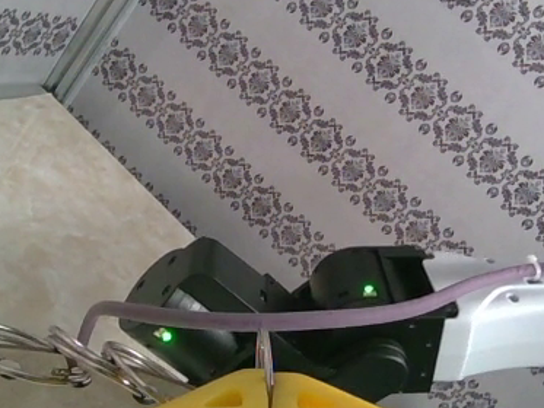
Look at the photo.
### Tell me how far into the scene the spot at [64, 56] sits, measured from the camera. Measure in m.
0.849 m or so.

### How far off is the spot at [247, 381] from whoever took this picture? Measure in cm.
Depth: 8.7 cm.

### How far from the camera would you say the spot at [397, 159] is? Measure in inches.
Close to 30.1 in.

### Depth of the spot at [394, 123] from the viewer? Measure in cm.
It's 75.4 cm away.

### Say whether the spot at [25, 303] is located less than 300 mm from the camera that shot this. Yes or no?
no

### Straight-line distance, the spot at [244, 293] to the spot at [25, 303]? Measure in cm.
It's about 30.6 cm.

